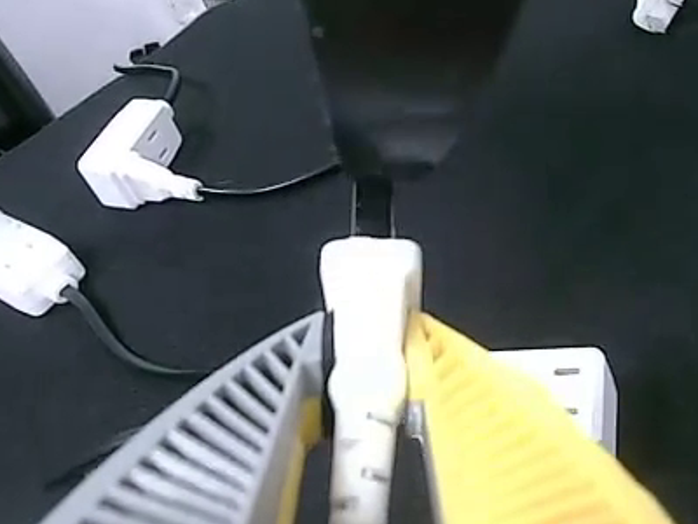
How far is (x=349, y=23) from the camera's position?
0.265 feet

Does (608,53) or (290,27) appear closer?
(608,53)

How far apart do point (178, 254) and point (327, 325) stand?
21.3cm

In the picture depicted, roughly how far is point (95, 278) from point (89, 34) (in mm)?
1217

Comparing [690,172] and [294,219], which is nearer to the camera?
[690,172]

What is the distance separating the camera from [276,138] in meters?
0.365

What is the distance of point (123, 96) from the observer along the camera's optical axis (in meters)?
0.438

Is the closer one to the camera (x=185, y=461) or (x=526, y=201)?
(x=185, y=461)

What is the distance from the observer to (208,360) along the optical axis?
290 millimetres

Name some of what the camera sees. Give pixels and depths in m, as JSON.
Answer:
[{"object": "two-prong plug", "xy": [362, 484], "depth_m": 0.115}]

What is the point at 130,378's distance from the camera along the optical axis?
0.297m

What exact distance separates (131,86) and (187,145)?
8.5 cm

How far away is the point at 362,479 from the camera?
115 millimetres

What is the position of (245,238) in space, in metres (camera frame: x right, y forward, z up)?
(-0.042, 0.327, 0.010)

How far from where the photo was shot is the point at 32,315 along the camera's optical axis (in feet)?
1.113

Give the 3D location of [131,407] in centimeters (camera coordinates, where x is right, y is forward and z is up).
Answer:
(-7.6, 28.7, -5.0)

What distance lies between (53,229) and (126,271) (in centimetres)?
6.1

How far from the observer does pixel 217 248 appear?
32.8cm
